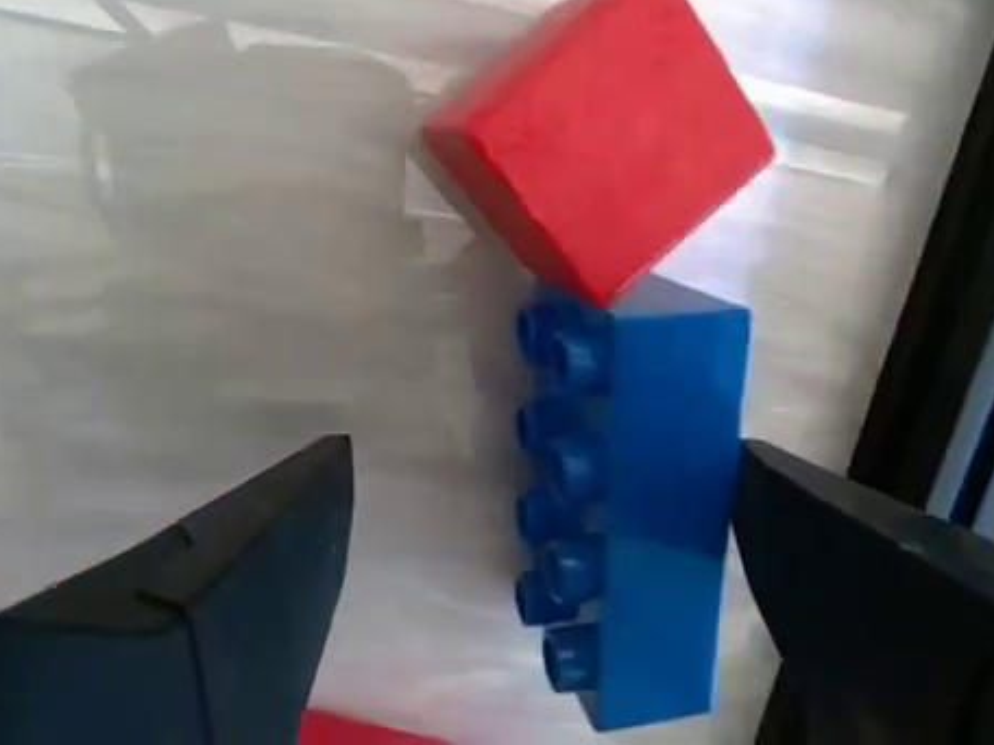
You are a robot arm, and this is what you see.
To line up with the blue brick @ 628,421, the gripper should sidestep right.
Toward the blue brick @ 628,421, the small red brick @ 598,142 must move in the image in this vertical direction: down.
